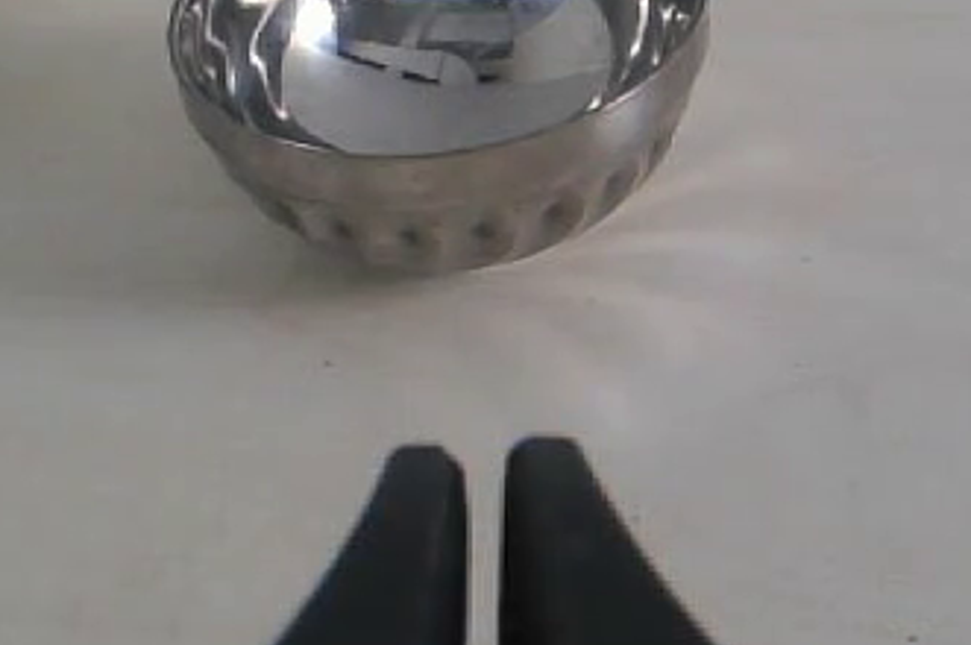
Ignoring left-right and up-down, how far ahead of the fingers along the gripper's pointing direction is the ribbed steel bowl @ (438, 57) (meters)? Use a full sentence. Only counting the approach direction, the ribbed steel bowl @ (438, 57) is forward of the fingertip plane by 0.267 m.
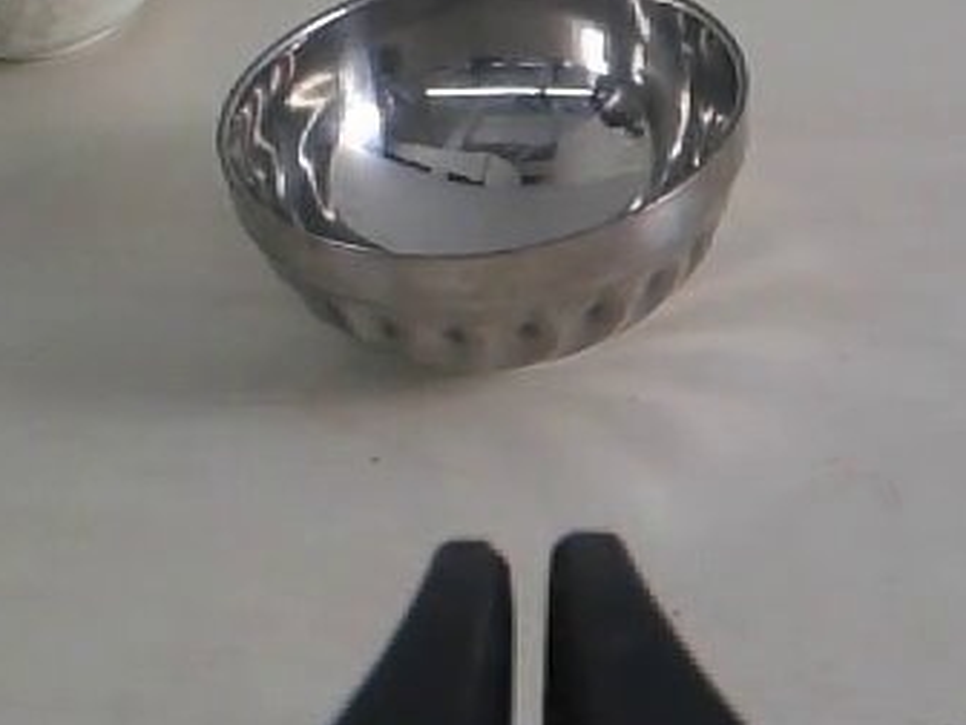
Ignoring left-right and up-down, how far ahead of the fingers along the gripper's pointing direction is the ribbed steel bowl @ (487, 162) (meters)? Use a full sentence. Only counting the approach direction, the ribbed steel bowl @ (487, 162) is forward of the fingertip plane by 0.266 m.
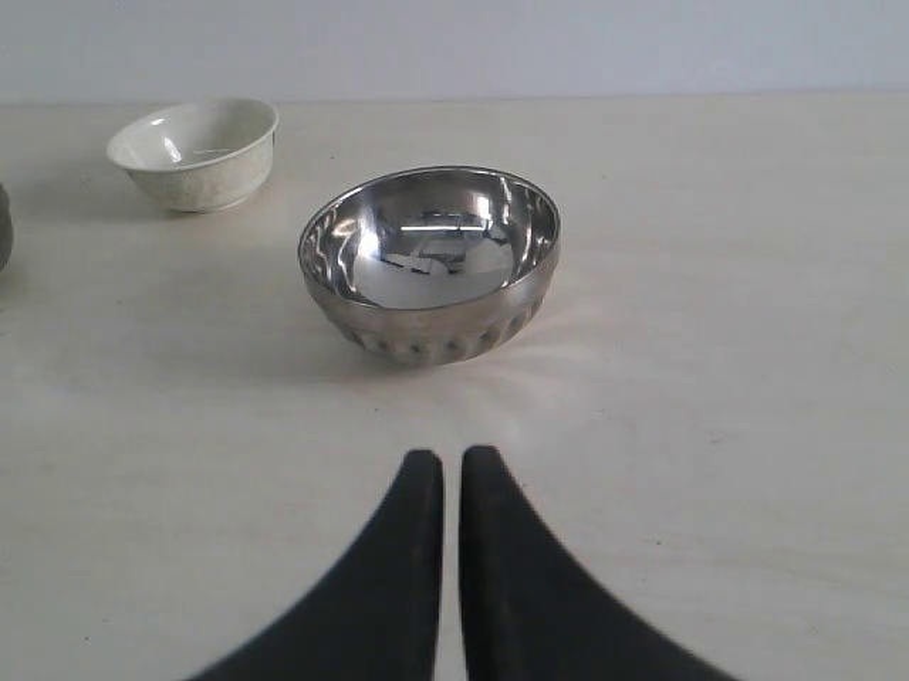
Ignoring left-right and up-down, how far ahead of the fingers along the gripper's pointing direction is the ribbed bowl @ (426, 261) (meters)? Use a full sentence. Only counting the approach direction, the ribbed bowl @ (426, 261) is forward of the fingertip plane by 0.268 m.
